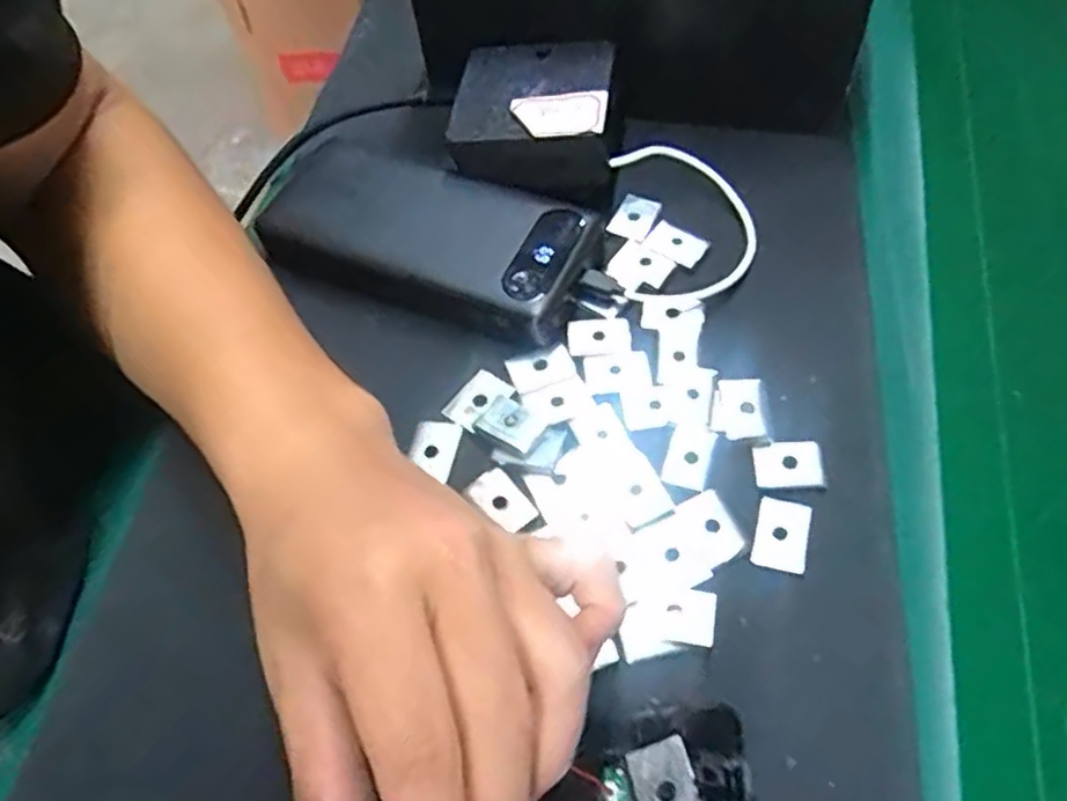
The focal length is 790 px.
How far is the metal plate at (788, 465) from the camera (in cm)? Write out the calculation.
Edge pixels: (754, 467), (823, 463)
Actual size ≈ 2.8 cm
Size in pixels = sqrt((823 - 754)^2 + (467 - 463)^2) = 69 px
Distance = focal length * actual size / size in pixels = 790 * 2.8 / 69 = 32.1 cm
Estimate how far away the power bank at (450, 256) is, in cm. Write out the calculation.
Edge pixels: (265, 208), (570, 307)
Actual size ≈ 15.4 cm
Size in pixels = sqrt((570 - 265)^2 + (307 - 208)^2) = 321 px
Distance = focal length * actual size / size in pixels = 790 * 15.4 / 321 = 37.9 cm
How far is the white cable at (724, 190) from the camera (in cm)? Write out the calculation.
Edge pixels: (675, 147), (675, 309)
Actual size ≈ 7.9 cm
Size in pixels = 309 - 147 = 162 px
Distance = focal length * actual size / size in pixels = 790 * 7.9 / 162 = 38.5 cm
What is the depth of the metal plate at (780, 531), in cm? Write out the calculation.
Edge pixels: (789, 501), (776, 571)
Actual size ≈ 2.8 cm
Size in pixels = sqrt((789 - 776)^2 + (571 - 501)^2) = 71 px
Distance = focal length * actual size / size in pixels = 790 * 2.8 / 71 = 31.2 cm
